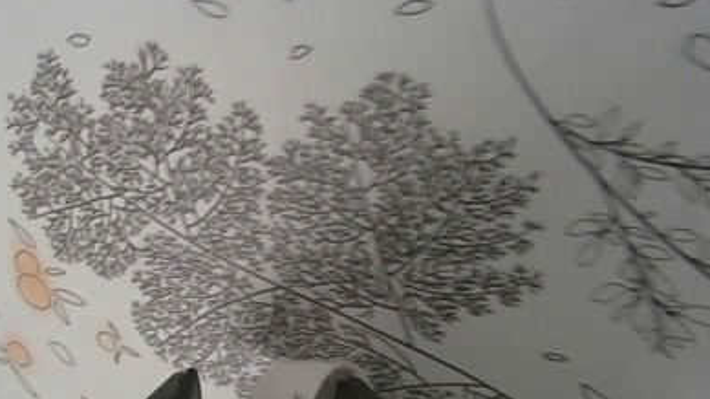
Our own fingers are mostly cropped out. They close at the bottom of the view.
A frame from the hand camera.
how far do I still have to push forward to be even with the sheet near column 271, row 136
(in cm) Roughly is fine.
Roughly 3 cm.
